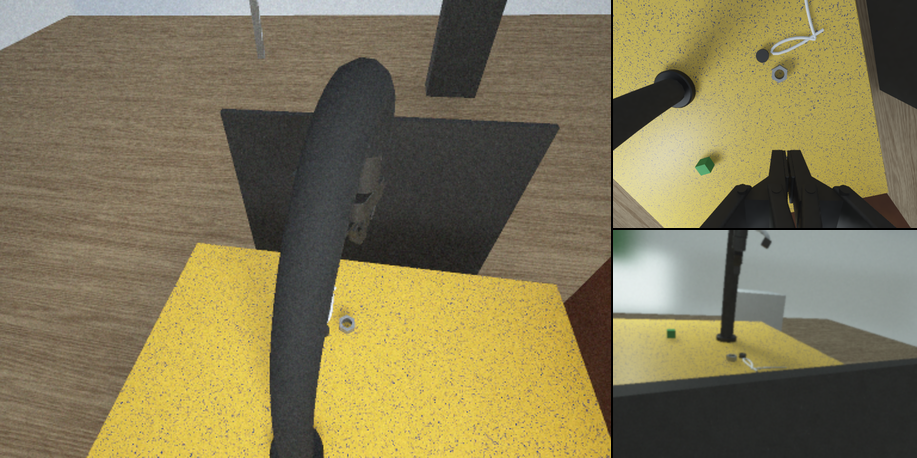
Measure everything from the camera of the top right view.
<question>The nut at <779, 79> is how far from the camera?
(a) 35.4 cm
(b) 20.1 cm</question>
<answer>a</answer>
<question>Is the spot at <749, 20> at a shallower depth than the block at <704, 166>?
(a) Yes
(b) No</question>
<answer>a</answer>
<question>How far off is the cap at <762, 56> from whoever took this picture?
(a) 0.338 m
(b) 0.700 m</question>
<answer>a</answer>
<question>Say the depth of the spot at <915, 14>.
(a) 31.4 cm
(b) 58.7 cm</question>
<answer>b</answer>
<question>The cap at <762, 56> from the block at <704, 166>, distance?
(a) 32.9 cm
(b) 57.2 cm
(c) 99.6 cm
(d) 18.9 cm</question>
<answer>a</answer>
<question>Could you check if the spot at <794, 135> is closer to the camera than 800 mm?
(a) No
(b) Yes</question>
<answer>b</answer>
